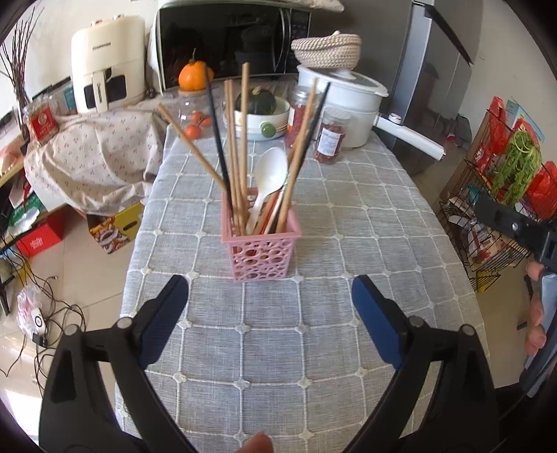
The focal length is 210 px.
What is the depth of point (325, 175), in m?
0.427
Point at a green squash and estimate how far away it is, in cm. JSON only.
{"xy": [261, 102], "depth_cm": 44.4}
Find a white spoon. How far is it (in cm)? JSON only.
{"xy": [271, 169], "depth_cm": 22.3}
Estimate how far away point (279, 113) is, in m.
0.477
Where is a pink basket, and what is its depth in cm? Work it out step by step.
Pixel: (258, 257)
Opposite edges: (221, 240), (295, 240)
Apparent size = 295 - 221 = 74 px
Physical size: about 7.3 cm
Distance = focal length * physical size / apparent size = 210 * 7.3 / 74 = 20.7 cm
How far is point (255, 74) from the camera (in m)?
0.536
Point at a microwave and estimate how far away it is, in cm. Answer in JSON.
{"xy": [233, 44], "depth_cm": 42.9}
